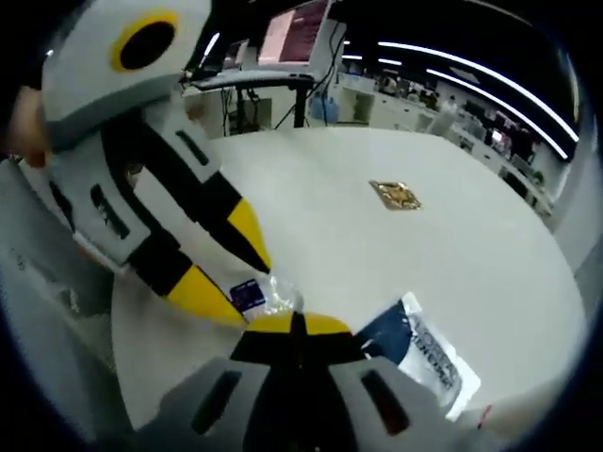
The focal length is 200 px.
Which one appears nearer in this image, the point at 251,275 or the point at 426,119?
the point at 251,275

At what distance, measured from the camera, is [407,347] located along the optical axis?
101 mm

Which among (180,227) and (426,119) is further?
(426,119)

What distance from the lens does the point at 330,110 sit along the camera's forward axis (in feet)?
9.612

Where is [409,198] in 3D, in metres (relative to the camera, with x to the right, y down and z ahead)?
(0.153, -0.037, 0.243)

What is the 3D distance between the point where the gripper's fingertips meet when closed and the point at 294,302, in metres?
0.015

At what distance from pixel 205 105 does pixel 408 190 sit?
1.570 m

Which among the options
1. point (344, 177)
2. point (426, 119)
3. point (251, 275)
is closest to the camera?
point (251, 275)

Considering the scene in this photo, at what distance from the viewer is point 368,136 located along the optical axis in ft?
1.450

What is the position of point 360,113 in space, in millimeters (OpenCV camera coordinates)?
(1121, -2054, 3097)

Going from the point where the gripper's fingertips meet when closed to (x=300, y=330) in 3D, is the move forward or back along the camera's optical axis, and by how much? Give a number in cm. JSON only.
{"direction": "back", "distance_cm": 3.5}

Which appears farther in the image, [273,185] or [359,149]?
[359,149]

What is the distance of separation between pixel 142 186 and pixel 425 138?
83.4cm

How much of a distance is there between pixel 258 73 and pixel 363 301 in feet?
1.594

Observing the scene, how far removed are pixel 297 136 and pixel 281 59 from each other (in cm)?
28.9

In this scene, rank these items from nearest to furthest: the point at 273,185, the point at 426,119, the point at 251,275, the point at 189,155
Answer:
the point at 189,155 → the point at 251,275 → the point at 273,185 → the point at 426,119

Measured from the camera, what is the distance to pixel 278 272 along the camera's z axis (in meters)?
0.147

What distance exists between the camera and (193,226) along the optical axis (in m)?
0.173

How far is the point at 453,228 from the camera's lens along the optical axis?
0.673ft

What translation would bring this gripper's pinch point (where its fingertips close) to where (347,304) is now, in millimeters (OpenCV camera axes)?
(23, 2, 3)

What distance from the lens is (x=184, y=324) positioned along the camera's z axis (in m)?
0.106

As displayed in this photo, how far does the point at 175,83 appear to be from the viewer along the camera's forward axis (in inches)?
2.71

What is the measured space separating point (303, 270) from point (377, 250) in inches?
2.82

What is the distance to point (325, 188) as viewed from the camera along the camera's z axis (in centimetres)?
23.6

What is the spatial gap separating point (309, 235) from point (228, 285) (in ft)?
0.272

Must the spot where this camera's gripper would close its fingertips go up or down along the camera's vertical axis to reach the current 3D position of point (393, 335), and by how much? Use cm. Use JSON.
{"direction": "down", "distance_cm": 2.1}

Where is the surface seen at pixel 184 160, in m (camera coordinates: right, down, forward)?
(-0.061, -0.034, 0.088)
